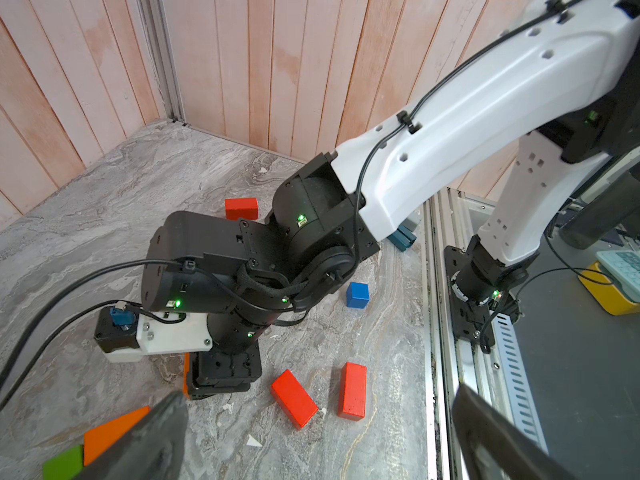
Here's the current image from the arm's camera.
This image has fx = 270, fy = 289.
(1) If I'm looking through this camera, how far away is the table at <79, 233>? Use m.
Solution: 0.444 m.
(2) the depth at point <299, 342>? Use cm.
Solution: 40.0 cm.
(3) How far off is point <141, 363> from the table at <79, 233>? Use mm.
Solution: 252 mm.
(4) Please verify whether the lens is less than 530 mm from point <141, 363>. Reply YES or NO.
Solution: YES.
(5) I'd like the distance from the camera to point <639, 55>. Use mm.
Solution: 173 mm.
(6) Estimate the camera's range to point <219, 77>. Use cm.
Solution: 66.3 cm.
